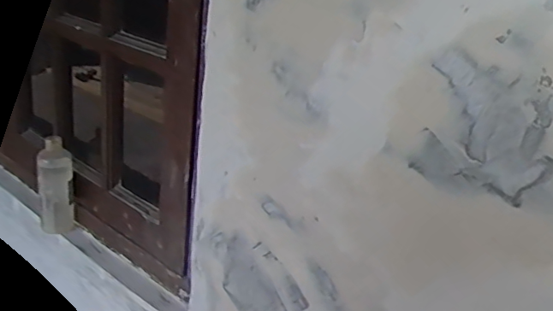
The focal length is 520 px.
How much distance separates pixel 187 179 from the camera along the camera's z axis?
62.1 cm

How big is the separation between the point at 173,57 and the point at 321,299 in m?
0.310

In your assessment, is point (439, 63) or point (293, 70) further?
point (293, 70)

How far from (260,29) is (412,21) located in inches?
5.54

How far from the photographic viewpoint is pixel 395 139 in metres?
0.401

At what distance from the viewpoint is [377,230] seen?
43.1 cm

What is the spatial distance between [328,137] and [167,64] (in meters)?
0.248

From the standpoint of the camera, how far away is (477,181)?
1.213ft

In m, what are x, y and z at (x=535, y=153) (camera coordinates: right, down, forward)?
(0.171, -0.001, 0.341)

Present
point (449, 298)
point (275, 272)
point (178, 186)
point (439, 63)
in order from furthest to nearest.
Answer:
point (178, 186) → point (275, 272) → point (449, 298) → point (439, 63)

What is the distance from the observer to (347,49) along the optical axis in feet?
1.351

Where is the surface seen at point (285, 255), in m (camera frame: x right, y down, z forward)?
(0.009, 0.098, 0.507)

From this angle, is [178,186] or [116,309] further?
[116,309]

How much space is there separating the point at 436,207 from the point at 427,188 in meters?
0.016

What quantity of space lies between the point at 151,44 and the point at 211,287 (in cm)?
29.4

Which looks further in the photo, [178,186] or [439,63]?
[178,186]

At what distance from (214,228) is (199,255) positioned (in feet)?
0.158

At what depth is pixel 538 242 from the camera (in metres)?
0.353

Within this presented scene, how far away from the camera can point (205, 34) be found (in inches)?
20.52

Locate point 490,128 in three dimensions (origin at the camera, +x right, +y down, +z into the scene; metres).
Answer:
(0.148, -0.019, 0.357)

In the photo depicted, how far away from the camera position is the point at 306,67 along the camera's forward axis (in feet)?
1.456

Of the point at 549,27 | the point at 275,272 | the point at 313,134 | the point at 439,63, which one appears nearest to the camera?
the point at 549,27

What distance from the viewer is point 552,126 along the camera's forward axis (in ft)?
1.089
